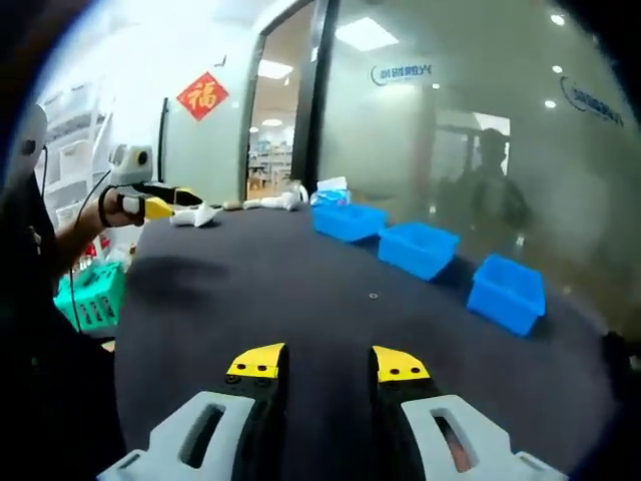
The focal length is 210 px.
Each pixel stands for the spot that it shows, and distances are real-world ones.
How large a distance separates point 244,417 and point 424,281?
329mm

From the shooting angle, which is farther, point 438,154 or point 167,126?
point 167,126

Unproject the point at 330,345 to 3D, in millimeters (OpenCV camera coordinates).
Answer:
(0, 92, 186)

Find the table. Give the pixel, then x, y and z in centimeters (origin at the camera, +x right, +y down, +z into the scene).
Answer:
(300, 301), at (-3.5, 6.4, 24.8)

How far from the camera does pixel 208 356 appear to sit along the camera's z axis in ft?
0.488

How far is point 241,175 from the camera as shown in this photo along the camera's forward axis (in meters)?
1.612

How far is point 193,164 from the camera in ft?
4.389

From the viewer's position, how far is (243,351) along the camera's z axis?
0.539ft

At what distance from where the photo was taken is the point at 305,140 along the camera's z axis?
85.4 cm

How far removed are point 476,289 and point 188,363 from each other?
341 millimetres

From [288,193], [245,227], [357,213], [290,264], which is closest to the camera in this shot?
[290,264]

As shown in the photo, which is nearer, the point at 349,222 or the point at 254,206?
the point at 349,222

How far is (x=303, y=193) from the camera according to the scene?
826 mm

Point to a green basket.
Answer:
(90,292)

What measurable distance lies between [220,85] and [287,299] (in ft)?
6.047

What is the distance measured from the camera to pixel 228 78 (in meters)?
1.168

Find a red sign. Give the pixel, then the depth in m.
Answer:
[204, 96], 1.133 m

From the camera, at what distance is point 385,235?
358mm

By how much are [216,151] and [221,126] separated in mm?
215

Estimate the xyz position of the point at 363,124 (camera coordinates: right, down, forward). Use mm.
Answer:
(120, -452, 680)
